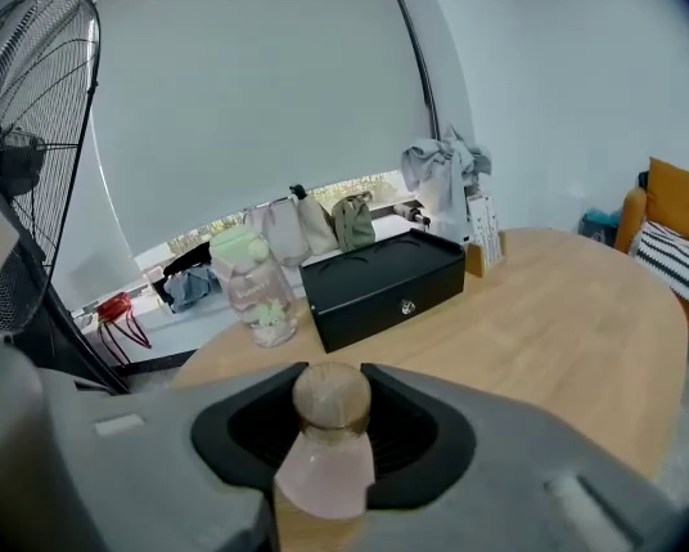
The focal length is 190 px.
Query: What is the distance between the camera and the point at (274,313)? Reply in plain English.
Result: Close to 0.264 m.
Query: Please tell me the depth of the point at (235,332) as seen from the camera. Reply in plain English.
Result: Looks like 0.330 m.
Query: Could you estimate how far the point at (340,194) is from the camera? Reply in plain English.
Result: About 0.908 m.
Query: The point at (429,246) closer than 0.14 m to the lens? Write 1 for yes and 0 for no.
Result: 0
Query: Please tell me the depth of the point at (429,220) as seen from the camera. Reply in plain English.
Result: 0.759 m or so.
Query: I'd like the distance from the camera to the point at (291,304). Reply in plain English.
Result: I'd say 0.301 m.
